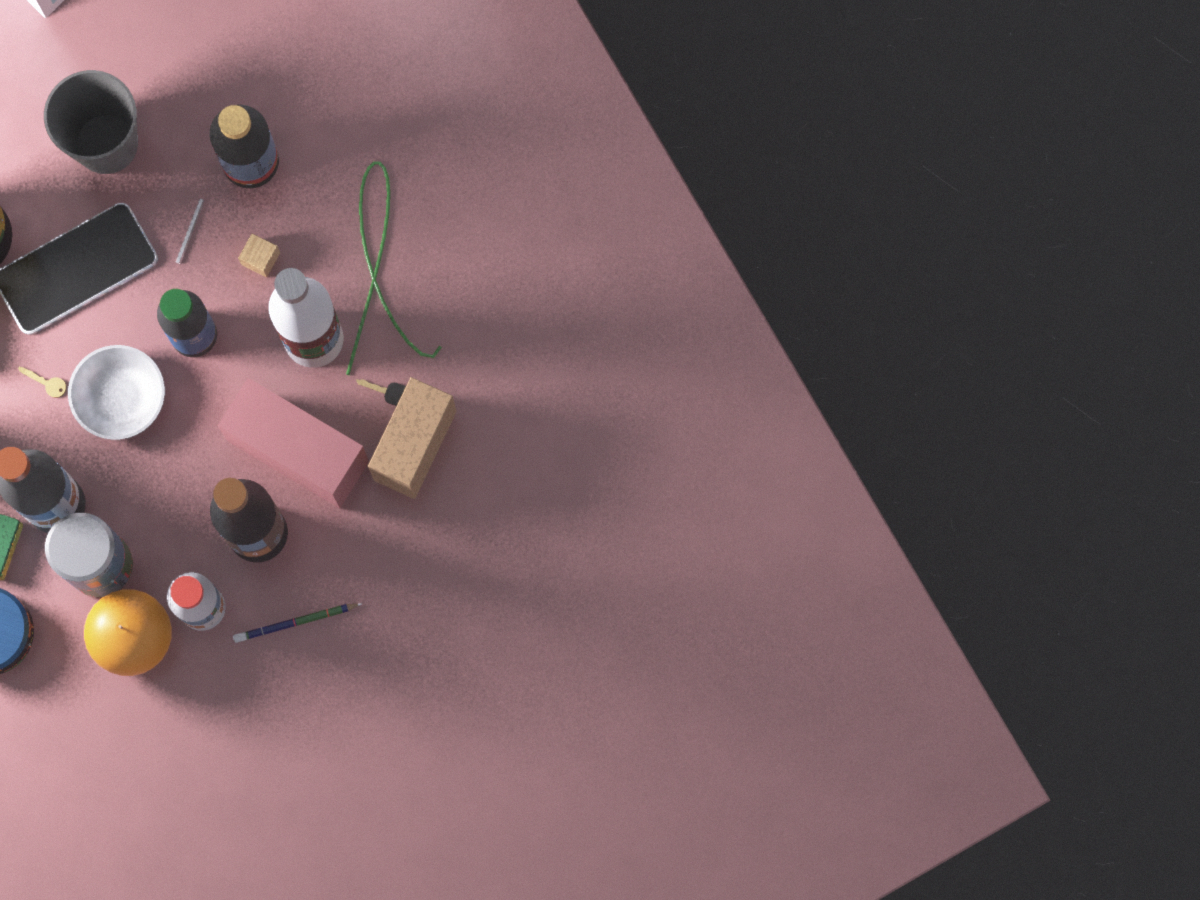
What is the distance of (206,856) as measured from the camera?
285.9 cm

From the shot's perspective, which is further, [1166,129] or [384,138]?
[1166,129]

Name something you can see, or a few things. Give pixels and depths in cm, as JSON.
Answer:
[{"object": "bowl", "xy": [116, 392], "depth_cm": 293.8}]

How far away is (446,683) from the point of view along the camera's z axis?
289.0cm

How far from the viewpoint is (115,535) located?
111.06 inches

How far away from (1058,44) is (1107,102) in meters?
0.098

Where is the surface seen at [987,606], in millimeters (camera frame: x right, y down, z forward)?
(477, 193, 3620)

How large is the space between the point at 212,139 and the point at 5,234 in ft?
0.781

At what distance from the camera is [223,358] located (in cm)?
294.9

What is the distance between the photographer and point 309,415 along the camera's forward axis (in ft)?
9.356

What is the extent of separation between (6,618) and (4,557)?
6.3cm

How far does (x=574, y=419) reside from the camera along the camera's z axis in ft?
9.641

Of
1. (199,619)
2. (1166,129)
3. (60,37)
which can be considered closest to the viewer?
(199,619)

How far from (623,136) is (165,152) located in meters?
0.466

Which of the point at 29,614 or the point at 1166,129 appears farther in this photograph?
the point at 1166,129

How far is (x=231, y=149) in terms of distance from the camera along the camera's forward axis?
2873 millimetres

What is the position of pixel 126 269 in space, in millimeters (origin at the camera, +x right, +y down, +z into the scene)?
(-476, -181, 2957)

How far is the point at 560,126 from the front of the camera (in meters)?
2.994
